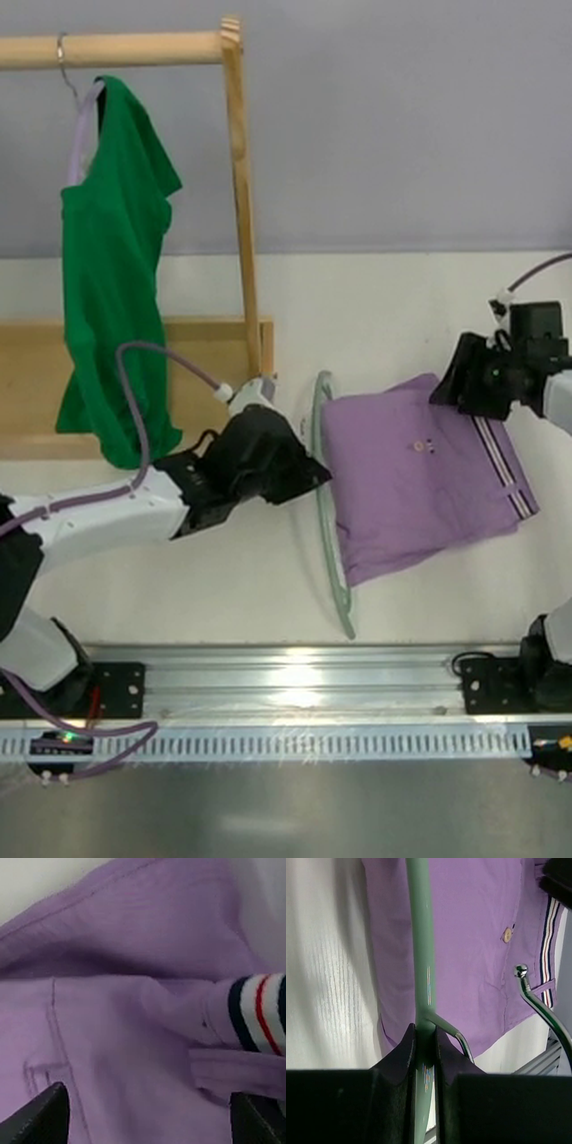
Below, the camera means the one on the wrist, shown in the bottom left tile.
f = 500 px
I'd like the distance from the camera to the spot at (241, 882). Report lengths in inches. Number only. 7.6
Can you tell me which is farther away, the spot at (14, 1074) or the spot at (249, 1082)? spot at (14, 1074)
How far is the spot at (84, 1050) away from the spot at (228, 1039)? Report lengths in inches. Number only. 2.1
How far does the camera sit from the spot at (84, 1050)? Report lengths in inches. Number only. 6.8
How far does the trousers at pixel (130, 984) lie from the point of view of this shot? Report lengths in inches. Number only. 6.5
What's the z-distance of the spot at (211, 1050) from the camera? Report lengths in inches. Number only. 6.0
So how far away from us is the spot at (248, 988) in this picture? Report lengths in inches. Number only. 5.4
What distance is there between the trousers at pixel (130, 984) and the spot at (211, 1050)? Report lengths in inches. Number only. 1.4
